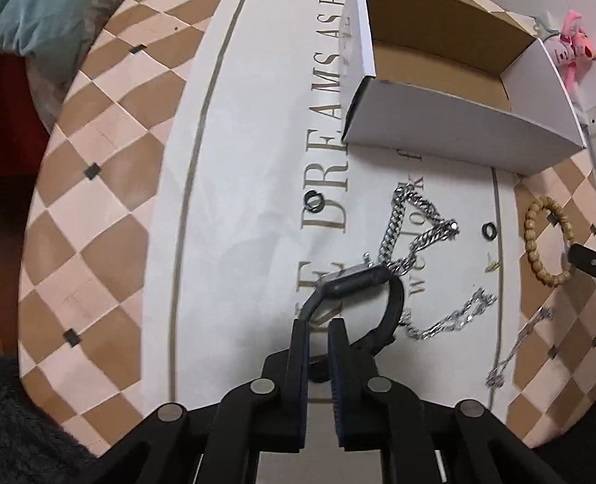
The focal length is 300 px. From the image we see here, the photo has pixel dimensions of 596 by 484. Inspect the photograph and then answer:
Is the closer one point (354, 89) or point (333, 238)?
point (354, 89)

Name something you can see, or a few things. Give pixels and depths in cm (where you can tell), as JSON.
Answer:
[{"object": "small gold earring", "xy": [490, 267], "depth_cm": 18.7}, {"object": "fine chain", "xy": [518, 347]}, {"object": "thinner silver bracelet", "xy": [452, 318]}, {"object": "open white cardboard box", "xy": [448, 123], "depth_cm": 15.4}, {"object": "blue blanket", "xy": [19, 6]}, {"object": "black watch", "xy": [355, 284], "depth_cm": 16.8}]

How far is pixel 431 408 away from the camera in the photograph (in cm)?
6.8

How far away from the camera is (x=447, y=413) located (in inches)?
2.54

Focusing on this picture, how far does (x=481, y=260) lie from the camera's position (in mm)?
188

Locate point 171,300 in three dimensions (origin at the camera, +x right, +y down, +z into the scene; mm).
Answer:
(-77, 35, 169)

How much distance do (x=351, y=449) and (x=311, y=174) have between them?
6.28 inches

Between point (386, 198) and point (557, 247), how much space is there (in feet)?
0.587

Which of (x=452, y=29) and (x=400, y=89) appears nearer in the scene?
(x=400, y=89)

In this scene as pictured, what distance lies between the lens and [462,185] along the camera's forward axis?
197mm

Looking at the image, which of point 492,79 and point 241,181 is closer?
point 241,181

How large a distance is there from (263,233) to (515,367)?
8.59 inches

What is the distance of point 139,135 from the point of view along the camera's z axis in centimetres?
18.6

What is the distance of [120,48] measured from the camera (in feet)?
0.658

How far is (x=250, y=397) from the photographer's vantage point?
0.234 feet

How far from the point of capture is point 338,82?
205 millimetres

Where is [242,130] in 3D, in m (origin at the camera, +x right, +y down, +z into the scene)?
(-0.038, -0.076, 0.191)

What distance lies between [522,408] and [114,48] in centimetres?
48.8
